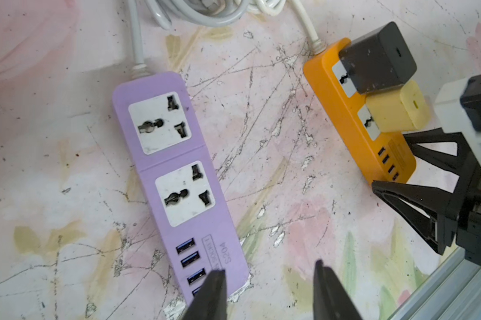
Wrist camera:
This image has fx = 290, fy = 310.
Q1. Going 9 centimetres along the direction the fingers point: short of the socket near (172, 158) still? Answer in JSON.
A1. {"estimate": true}

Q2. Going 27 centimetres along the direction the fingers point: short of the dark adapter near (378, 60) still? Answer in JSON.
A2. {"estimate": false}

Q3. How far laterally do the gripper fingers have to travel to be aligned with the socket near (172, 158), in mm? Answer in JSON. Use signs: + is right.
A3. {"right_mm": -69}

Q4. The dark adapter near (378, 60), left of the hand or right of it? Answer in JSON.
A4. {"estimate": "right"}

